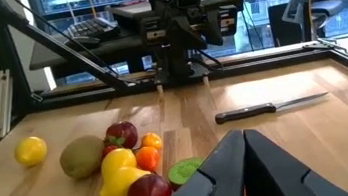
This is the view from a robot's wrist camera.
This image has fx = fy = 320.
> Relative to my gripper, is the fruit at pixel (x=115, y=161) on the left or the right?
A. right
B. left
B.
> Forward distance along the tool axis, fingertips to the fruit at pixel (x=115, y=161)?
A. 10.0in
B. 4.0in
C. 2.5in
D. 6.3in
A.
